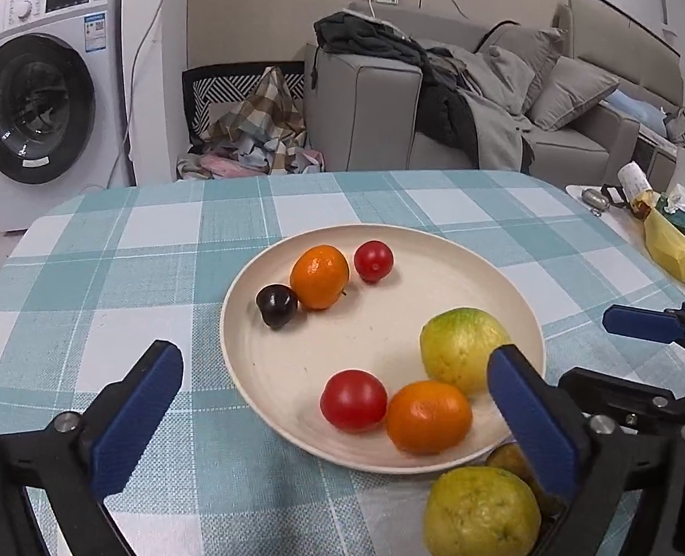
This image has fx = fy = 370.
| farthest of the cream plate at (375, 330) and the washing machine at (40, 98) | washing machine |
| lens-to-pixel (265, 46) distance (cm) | 130.0 |
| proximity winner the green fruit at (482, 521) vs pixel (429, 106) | green fruit at (482, 521) |
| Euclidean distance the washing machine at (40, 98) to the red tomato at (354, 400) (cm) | 140.4 |
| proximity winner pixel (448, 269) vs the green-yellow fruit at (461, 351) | green-yellow fruit at (461, 351) |
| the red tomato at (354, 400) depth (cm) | 16.4 |
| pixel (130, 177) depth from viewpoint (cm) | 101.5 |
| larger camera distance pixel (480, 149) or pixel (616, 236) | pixel (480, 149) |
